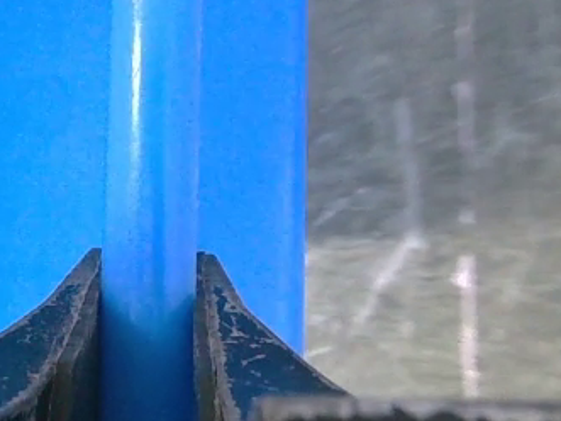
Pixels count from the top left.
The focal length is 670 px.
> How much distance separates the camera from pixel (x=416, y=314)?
448 millimeters
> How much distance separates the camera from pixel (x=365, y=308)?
455 millimeters
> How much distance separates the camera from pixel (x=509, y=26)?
453 millimeters
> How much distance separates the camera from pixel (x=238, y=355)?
90 millimeters
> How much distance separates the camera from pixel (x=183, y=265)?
122 millimeters
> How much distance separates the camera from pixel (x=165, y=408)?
117 millimeters
